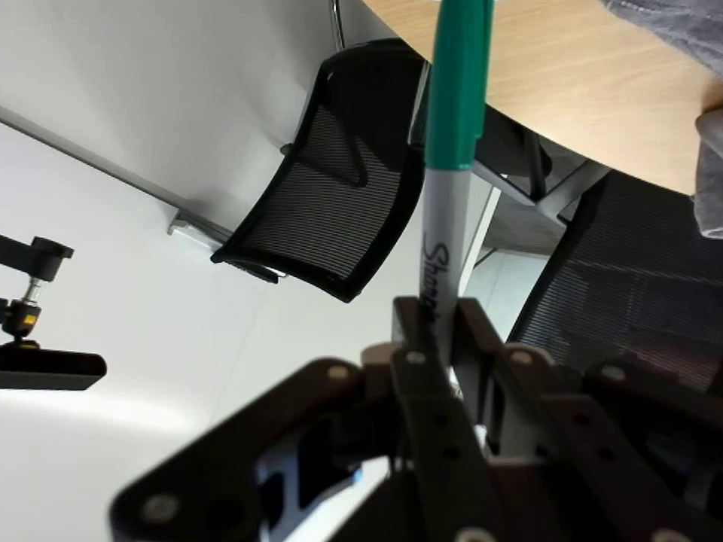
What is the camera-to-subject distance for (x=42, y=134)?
1.032 metres

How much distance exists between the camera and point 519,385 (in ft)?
0.385

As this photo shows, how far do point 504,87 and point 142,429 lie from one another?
46.51 inches

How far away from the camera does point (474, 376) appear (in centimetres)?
14.5

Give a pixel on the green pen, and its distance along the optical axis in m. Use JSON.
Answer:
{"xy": [449, 184], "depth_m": 0.155}

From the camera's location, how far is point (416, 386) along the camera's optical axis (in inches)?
4.58

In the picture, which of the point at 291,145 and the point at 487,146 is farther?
the point at 291,145

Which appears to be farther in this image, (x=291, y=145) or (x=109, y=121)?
(x=291, y=145)

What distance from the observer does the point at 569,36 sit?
43.0 centimetres

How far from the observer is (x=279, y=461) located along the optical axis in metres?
0.098

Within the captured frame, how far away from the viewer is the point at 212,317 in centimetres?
138.6

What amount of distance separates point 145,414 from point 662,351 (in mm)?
1145

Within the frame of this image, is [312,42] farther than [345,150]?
Yes

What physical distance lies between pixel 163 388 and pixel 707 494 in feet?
4.501

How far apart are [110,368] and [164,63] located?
26.96 inches

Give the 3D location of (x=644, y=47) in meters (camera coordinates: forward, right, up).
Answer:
(0.414, 0.205, 0.163)

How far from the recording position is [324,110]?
1.308 metres

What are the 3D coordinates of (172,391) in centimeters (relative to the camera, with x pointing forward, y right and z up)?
(135.7, -47.3, -30.0)
